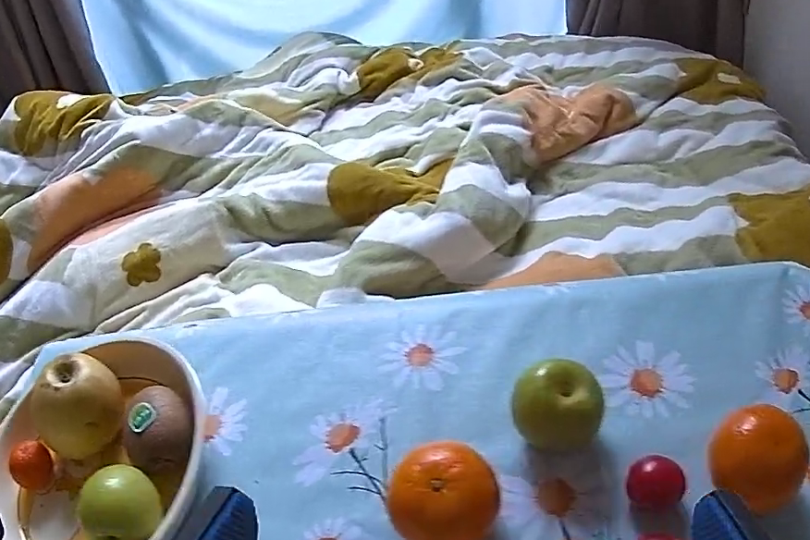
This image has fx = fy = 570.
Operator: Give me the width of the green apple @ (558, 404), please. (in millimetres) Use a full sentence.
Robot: To fit around the green apple @ (558, 404), the fingers should spread 49 mm.
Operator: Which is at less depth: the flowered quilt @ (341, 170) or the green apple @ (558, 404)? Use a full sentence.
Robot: Between the green apple @ (558, 404) and the flowered quilt @ (341, 170), the nearer to the camera turns out to be the green apple.
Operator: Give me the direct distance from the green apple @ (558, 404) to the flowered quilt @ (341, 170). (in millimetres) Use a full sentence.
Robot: The green apple @ (558, 404) and the flowered quilt @ (341, 170) sit about 590 mm from each other.
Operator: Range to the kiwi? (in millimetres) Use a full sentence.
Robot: The image puts the kiwi at a depth of 306 mm.
